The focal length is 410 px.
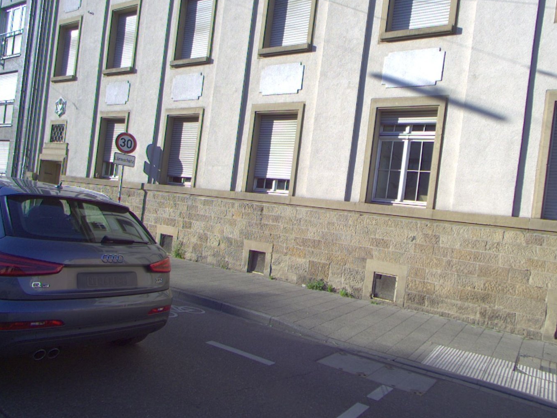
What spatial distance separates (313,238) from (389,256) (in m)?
1.80

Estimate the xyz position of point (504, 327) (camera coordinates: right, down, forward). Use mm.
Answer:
(3840, 1931, 6522)

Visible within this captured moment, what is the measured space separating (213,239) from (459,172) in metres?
6.15

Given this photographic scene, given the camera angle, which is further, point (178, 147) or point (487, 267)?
point (178, 147)

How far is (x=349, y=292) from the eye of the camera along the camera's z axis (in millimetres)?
8281

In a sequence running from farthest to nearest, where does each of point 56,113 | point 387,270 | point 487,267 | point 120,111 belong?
point 56,113, point 120,111, point 387,270, point 487,267

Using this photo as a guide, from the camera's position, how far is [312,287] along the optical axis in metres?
8.75

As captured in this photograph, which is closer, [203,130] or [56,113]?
[203,130]

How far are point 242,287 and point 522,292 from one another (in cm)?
510

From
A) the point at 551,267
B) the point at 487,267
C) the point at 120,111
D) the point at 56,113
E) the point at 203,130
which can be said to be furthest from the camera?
the point at 56,113

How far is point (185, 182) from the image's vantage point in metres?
12.0

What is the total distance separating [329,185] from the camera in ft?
29.0

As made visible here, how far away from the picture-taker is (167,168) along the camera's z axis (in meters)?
12.3

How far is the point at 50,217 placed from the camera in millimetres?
4707

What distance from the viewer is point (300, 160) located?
9.42 m

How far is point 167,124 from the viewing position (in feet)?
40.1

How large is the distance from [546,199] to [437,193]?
6.01ft

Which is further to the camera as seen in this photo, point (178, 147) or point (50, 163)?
point (50, 163)

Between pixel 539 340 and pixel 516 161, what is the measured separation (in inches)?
115

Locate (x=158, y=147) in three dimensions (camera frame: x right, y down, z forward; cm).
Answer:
(-344, -171, 1230)

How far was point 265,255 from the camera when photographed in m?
9.56

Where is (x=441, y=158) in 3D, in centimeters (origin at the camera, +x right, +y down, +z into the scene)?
(311, -92, 755)

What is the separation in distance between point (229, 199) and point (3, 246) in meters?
7.44
